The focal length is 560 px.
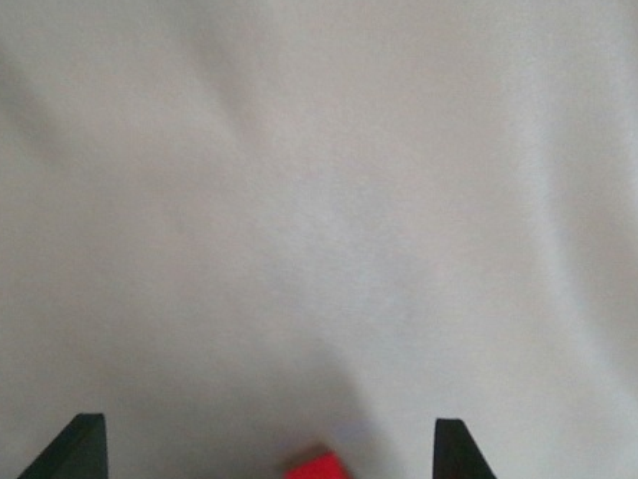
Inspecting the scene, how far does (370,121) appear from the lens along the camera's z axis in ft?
0.912

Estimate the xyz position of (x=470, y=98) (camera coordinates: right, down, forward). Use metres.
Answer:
(0.076, -0.071, 0.283)

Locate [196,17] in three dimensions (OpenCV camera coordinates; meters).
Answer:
(-0.055, -0.099, 0.247)

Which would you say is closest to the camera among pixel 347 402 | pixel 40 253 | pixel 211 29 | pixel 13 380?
pixel 211 29

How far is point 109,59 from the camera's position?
24.7cm

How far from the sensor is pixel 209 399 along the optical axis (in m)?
0.323

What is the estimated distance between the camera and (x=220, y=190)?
27.8 centimetres

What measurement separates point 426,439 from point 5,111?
309 millimetres

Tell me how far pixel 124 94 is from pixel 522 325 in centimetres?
26.3

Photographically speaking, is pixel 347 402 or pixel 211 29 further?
pixel 347 402

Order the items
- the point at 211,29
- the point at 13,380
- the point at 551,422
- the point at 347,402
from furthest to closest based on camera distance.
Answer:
the point at 551,422
the point at 347,402
the point at 13,380
the point at 211,29

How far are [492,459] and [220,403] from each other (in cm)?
19.5

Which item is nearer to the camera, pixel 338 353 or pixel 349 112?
pixel 349 112

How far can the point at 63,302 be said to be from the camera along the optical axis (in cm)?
28.5

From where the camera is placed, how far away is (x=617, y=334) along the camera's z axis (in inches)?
14.20

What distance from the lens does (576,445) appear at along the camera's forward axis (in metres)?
0.394

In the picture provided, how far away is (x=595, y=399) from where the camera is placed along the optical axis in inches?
14.99

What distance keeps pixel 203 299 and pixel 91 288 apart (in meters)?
0.058

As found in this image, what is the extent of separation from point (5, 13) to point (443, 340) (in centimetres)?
28.2

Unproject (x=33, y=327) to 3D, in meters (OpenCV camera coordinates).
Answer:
(-0.150, 0.046, 0.287)

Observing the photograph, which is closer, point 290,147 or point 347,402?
point 290,147

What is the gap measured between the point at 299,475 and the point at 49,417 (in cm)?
15.0

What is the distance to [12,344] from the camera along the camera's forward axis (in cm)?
28.8
